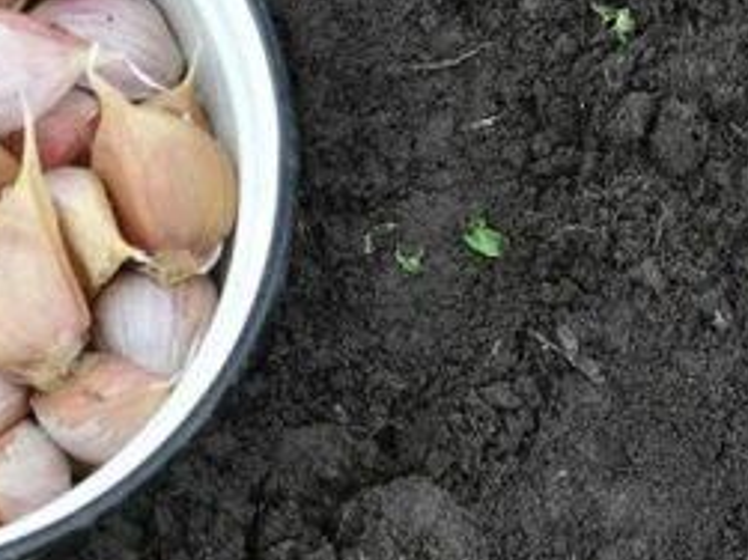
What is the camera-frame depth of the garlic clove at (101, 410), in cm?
67.9
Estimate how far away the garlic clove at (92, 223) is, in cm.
67.7
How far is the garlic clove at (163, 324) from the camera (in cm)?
68.9
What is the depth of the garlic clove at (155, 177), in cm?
67.6
